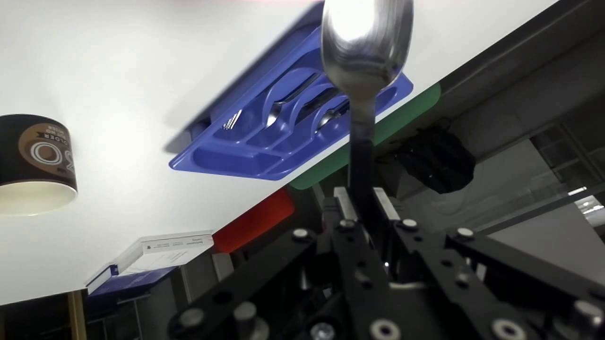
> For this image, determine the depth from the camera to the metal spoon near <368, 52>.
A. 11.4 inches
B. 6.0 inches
B
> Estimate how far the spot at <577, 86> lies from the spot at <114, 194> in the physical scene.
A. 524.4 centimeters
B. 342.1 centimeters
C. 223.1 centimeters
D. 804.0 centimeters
C
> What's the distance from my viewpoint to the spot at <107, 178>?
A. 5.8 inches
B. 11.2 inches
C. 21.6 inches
C
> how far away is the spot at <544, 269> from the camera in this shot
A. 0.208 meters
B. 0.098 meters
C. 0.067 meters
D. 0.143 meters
B
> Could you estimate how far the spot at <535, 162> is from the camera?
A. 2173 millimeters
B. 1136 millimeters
A
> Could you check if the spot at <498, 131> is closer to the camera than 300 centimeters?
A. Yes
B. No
A
